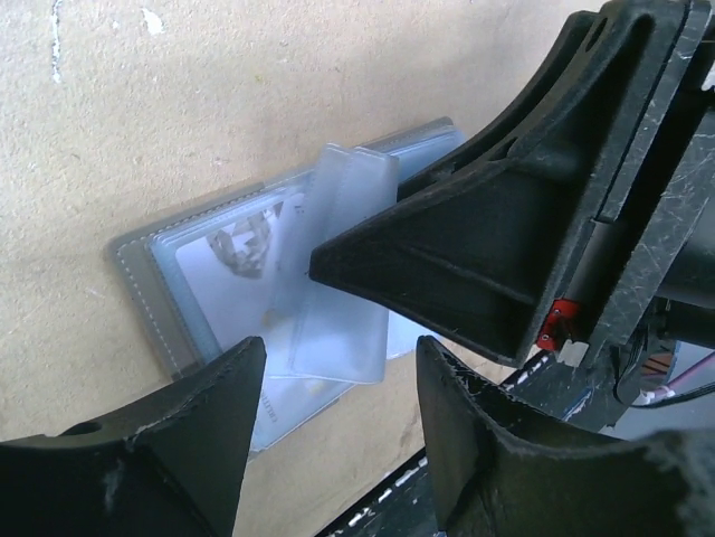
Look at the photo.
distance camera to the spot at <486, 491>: 6.9 cm
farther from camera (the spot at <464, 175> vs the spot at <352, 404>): the spot at <352, 404>
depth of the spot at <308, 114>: 17.3 cm
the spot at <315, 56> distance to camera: 17.0 cm
